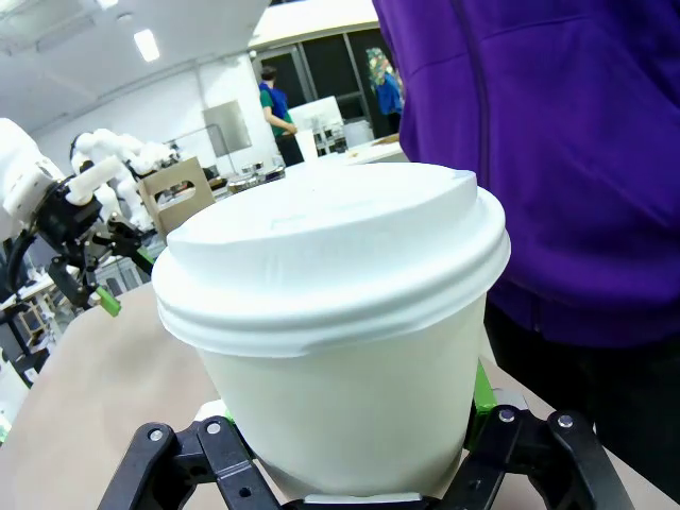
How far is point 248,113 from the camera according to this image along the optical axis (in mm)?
5856

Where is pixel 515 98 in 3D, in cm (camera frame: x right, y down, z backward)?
(11.7, -11.0, -22.4)

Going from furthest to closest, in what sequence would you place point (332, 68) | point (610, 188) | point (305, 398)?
point (332, 68) > point (610, 188) > point (305, 398)

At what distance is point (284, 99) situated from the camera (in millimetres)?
4118

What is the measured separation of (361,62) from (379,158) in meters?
5.65

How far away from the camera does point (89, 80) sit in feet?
12.41

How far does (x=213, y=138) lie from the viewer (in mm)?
5762

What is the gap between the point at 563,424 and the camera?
84 millimetres

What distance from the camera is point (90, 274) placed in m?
0.40

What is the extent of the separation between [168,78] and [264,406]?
21.624ft

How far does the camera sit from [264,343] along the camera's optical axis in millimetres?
65

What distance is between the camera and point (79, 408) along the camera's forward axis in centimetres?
40.5

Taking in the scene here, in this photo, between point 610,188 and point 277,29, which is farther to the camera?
point 277,29

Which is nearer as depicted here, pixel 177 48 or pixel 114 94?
pixel 177 48

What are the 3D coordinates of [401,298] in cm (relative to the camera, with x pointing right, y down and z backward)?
(1.0, 0.6, -6.3)

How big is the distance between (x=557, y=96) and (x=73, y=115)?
269.63 inches

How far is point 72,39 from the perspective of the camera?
2426 mm

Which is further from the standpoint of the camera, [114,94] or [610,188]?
[114,94]

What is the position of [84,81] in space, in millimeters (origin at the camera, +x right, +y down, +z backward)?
(-3194, -2281, -3714)

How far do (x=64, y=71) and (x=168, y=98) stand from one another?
242.7 centimetres

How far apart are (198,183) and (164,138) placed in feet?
19.57

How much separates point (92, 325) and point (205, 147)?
18.745 feet

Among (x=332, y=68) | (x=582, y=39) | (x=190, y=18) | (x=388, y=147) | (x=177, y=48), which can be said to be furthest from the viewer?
(x=332, y=68)
